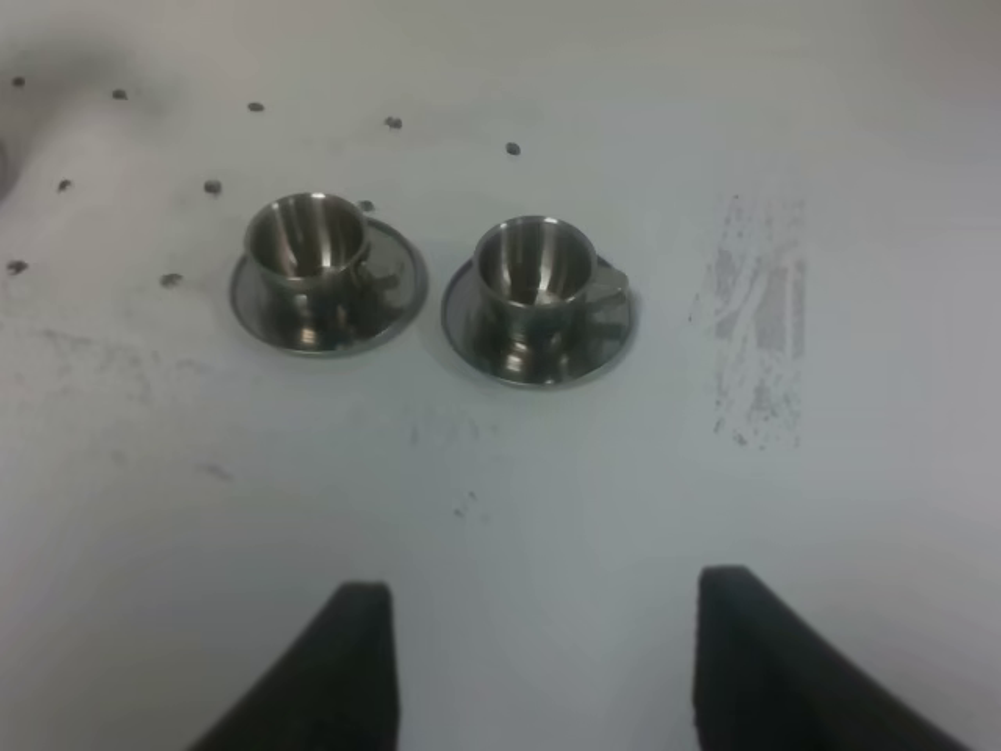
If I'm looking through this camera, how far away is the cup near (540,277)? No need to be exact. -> 45cm.
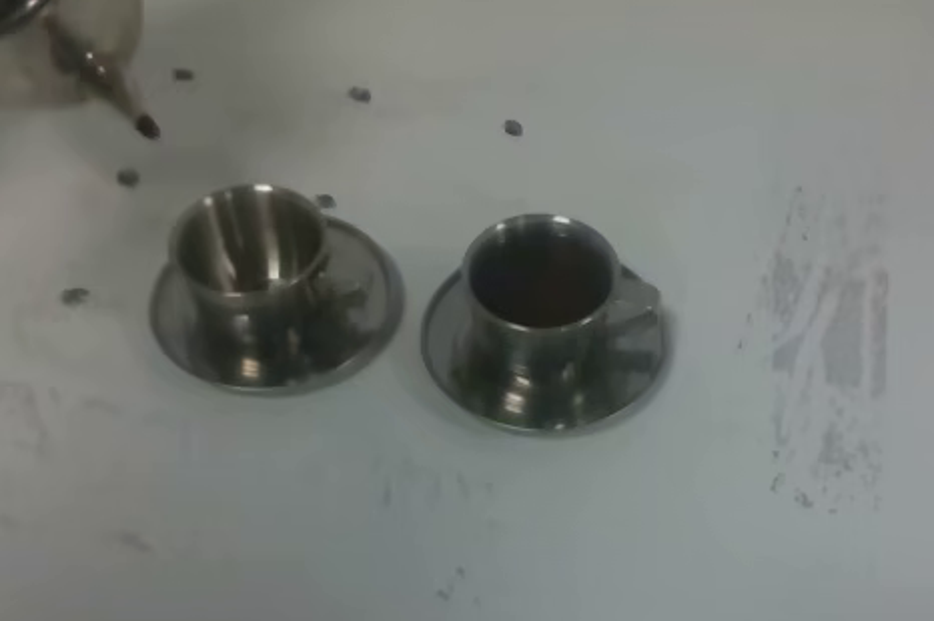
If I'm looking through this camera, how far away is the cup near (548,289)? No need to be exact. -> 45cm.
